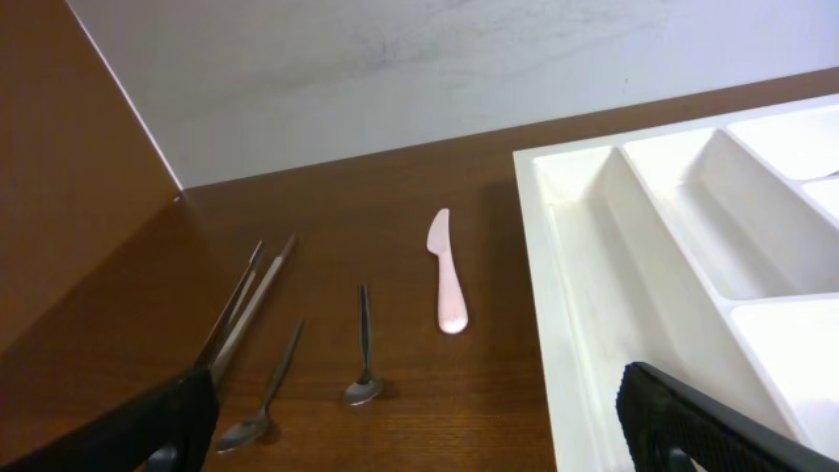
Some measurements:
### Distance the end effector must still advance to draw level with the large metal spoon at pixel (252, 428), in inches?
I'd say 5.0 inches.

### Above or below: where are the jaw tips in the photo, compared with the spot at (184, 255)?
The jaw tips appear below the spot at (184, 255) in the photo.

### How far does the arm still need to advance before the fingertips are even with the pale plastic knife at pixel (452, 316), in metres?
Close to 0.187 metres.

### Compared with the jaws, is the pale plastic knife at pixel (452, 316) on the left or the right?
Right, I think.

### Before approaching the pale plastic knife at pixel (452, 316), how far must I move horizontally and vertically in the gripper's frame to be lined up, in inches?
Shift 0.9 inches right and 4.7 inches down.

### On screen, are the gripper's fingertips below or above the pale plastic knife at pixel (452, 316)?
The gripper's fingertips appear below the pale plastic knife at pixel (452, 316) in the picture.

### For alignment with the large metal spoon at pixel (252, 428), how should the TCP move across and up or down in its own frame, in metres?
Move the gripper 0.112 metres left and 0.167 metres down.

